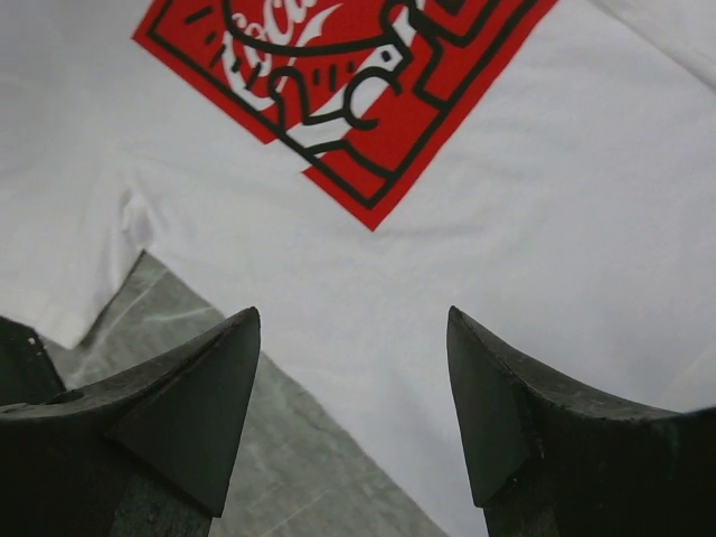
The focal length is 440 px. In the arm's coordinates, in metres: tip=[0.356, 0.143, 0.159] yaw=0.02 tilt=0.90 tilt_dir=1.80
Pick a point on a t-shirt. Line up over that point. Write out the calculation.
T-shirt: at (347, 168)
Spot straight below the gripper: (418, 293)
Gap right in the image ≈ -0.049 m
Gap up in the image ≈ 0.085 m
Image right, in the arm's axes = (cos(yaw), sin(yaw)) = (cos(0.02), sin(0.02)) = (1.000, 0.020)
Image up, in the arm's axes = (-sin(yaw), cos(yaw)) = (-0.020, 1.000)
Move = gap right × image right + gap up × image up = -0.049 × (1.000, 0.020) + 0.085 × (-0.020, 1.000) = (-0.051, 0.084) m
Target = tip + move = (0.356, 0.143) + (-0.051, 0.084) = (0.305, 0.227) m
Length of the move = √((-0.051)² + 0.084²) = 0.098 m
Lined up before the move (within 0.02 m)? 0.098 ≥ 0.02, so no
